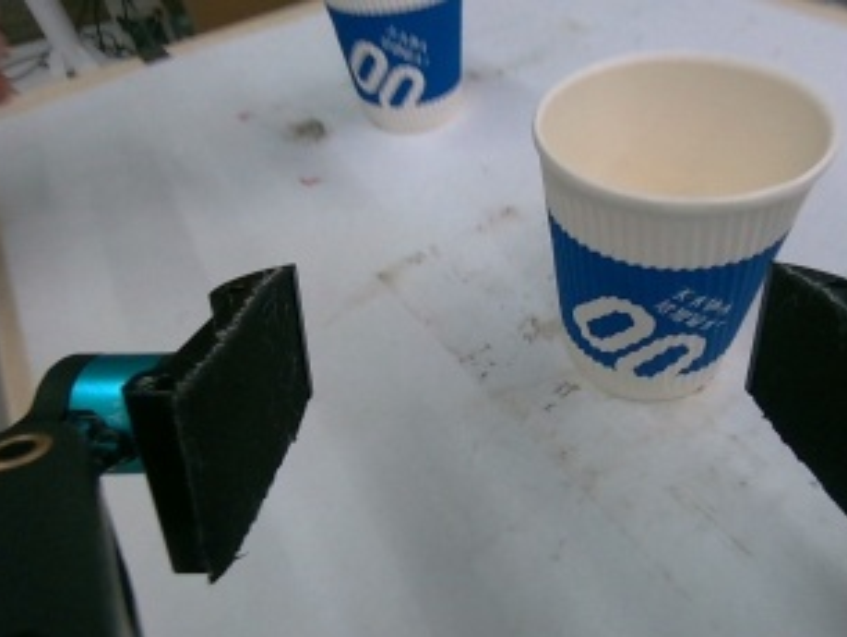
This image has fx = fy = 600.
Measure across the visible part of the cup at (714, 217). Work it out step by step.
Real span ≈ 6.5 cm
Opposite edges: (553, 241), (802, 204)
Apparent span = √((802 - 553)² + (241 - 204)²) = 252 px
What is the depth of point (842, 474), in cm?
8.5
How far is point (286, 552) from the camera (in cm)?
18.3
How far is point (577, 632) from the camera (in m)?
0.161
